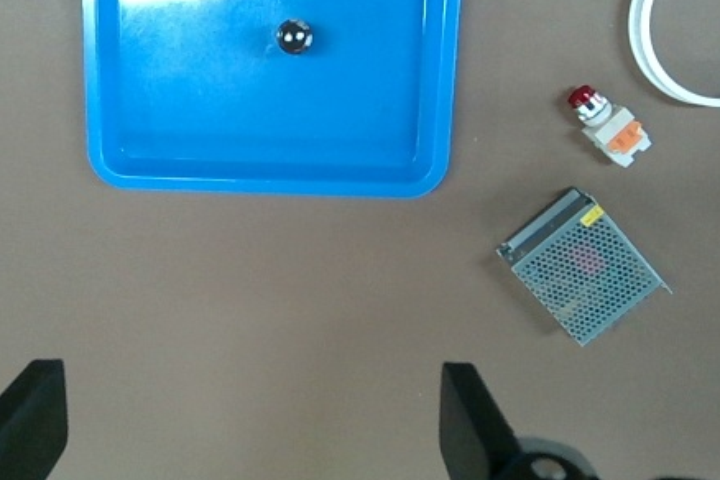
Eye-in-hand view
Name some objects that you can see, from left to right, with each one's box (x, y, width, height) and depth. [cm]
- black ball: [276, 20, 36, 34]; 54.4 cm
- metal power supply: [498, 187, 173, 158]; 59.2 cm

